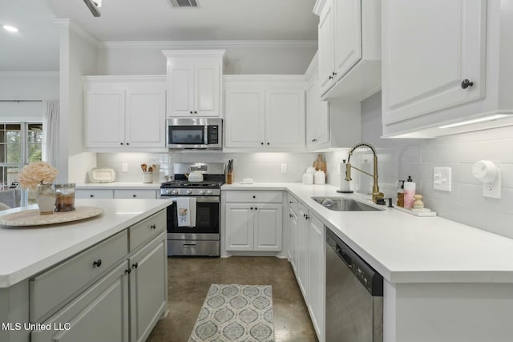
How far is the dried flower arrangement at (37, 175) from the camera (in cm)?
127.2
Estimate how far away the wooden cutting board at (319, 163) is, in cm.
352.5
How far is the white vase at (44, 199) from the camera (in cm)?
130.0
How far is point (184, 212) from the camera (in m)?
3.109
